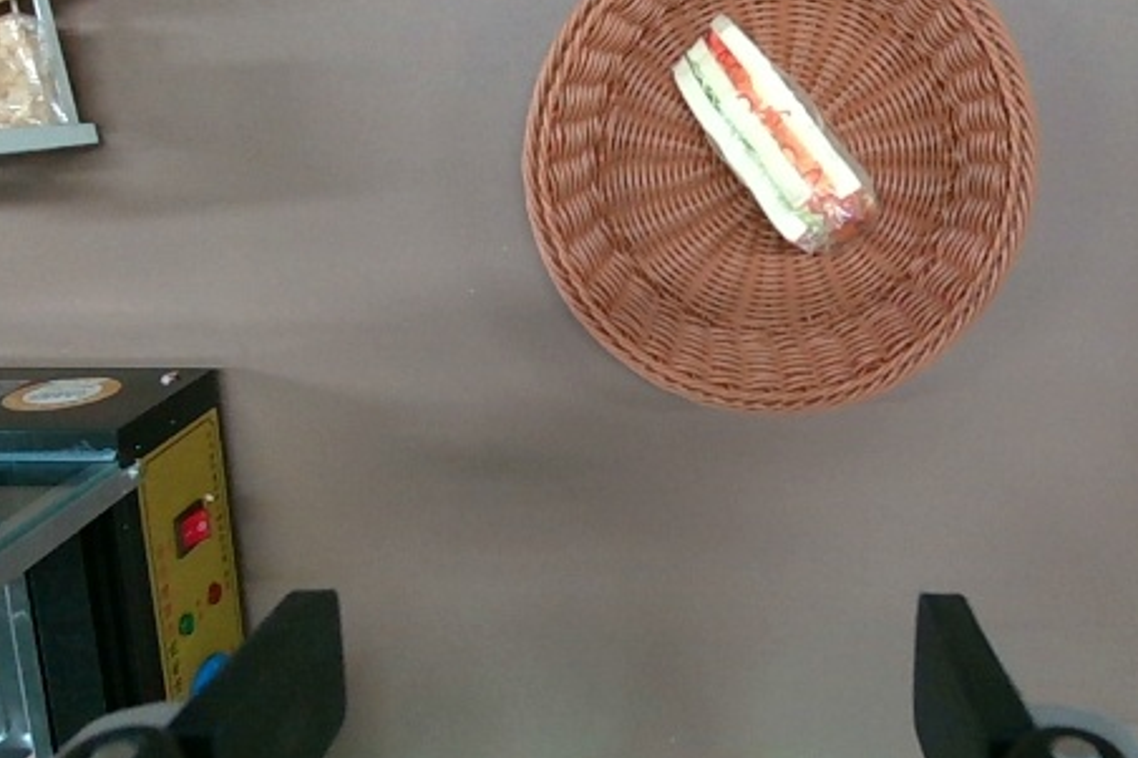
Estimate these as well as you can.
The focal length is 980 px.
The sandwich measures 5.1 cm across.
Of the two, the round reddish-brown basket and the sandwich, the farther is the round reddish-brown basket.
